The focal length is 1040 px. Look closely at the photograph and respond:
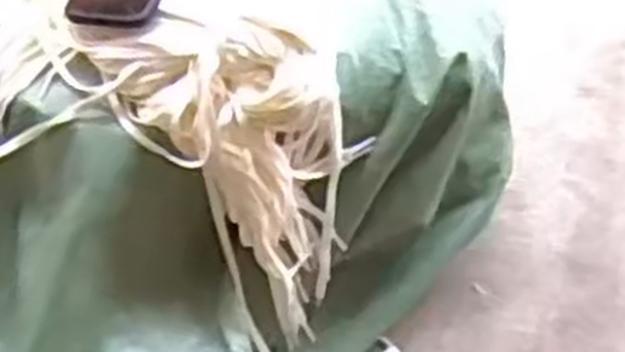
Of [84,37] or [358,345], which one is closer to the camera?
[84,37]

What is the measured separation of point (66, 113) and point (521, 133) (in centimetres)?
59.5

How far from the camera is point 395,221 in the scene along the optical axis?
3.244 feet

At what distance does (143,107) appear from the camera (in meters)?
0.85

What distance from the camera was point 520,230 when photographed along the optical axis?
1.16m

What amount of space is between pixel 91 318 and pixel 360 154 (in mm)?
281

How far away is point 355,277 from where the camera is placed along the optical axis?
1.01 meters

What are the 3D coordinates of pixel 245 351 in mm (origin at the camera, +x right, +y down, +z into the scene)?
(-61, 159, 936)

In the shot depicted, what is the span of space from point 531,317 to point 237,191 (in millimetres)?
371

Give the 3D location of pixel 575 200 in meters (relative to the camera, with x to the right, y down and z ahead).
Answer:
(0.289, 0.028, 1.197)

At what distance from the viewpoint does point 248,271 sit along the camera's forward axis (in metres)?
0.95

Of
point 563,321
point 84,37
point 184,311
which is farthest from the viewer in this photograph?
point 563,321

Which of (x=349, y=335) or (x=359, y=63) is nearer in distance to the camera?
(x=359, y=63)

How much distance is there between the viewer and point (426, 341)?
3.502 ft

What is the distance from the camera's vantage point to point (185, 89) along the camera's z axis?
84.9cm

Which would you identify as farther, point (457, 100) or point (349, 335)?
point (349, 335)

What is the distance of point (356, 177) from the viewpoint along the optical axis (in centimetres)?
94.7

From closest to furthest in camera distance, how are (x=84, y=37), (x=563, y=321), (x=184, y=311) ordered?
(x=84, y=37), (x=184, y=311), (x=563, y=321)

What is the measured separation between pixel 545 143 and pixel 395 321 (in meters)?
0.33

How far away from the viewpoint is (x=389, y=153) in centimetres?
94.2

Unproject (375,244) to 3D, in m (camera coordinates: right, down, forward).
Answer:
(0.058, 0.065, 0.994)

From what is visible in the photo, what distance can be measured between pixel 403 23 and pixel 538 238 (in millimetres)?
341

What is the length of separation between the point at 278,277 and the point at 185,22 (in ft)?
0.83
